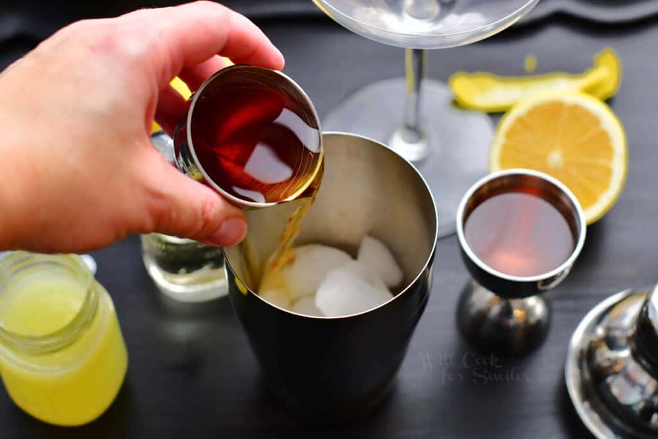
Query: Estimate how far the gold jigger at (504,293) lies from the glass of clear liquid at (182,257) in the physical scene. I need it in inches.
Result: Estimated: 4.7in.
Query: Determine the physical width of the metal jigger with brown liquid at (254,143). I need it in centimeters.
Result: That'd be about 4.4cm.
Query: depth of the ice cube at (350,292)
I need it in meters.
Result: It's about 0.425m away.
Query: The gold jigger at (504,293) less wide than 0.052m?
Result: yes
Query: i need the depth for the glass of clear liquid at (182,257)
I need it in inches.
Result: It's about 17.9in away.
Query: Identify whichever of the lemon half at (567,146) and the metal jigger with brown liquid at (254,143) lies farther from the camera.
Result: The lemon half is further.
